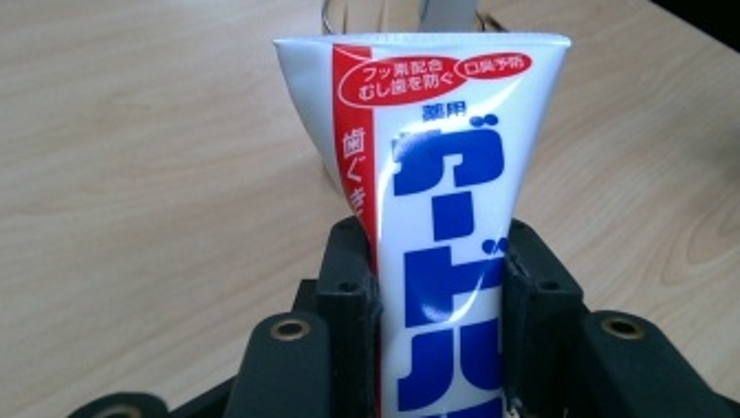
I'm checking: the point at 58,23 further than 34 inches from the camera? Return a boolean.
false
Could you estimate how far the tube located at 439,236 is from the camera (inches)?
3.4
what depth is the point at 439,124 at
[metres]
0.084
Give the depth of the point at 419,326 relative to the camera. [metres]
0.085
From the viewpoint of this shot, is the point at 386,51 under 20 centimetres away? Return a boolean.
true
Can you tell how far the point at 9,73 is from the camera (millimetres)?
318
